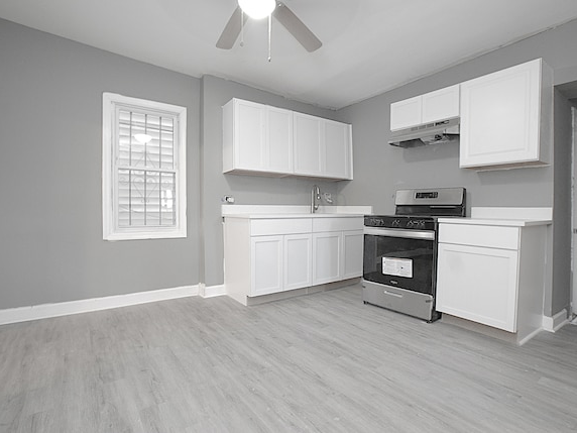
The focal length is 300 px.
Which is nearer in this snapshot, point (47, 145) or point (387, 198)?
point (47, 145)

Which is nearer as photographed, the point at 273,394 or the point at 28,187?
the point at 273,394

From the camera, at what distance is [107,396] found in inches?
67.3

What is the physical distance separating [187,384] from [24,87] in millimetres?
2999

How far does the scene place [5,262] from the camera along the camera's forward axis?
2.77 meters

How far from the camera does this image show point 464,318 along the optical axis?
259cm

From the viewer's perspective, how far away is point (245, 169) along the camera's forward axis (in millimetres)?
3605

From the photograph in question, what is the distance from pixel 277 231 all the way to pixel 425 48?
2.39 m

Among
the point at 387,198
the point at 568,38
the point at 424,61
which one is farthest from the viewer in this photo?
the point at 387,198

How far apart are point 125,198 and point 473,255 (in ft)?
11.5

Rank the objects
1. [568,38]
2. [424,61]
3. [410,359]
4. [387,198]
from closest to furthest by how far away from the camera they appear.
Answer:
[410,359]
[568,38]
[424,61]
[387,198]

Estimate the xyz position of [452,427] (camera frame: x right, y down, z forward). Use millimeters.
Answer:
(782, 1004, 1427)

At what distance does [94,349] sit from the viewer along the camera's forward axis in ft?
7.48

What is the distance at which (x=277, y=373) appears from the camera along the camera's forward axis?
193 cm

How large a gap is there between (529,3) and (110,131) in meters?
3.92

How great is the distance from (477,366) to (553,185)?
1.76 metres

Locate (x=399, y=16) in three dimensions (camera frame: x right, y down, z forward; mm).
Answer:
(936, -1673, 2522)

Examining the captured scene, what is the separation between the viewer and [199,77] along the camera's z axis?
3.75 metres

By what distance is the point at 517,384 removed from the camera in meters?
1.79

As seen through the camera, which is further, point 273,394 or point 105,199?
point 105,199

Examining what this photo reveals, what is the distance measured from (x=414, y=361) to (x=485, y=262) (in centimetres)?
104

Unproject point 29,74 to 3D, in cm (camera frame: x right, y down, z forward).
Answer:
(-238, -131, 287)

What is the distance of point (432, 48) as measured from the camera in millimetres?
3000
